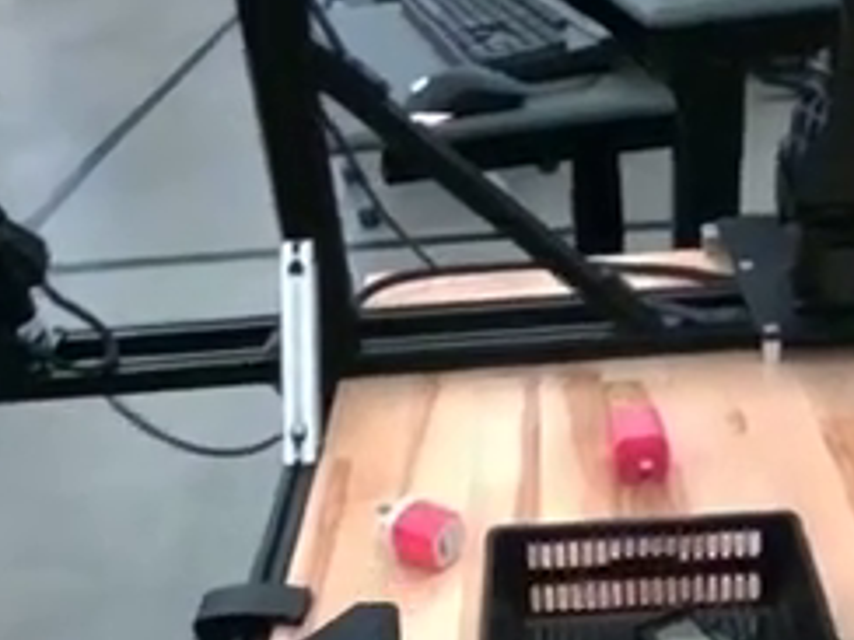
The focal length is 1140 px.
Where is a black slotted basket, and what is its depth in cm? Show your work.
Location: (586, 578)
Endpoints: (486, 638), (832, 620)
Apparent size = sqrt((832 - 486)^2 + (638 - 620)^2) = 346 px
Real size: about 15.7 cm
Depth = focal length * real size / apparent size = 1140 * 15.7 / 346 = 51.7 cm
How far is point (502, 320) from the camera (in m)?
0.846
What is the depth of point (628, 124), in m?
1.145
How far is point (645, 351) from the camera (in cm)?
81.4
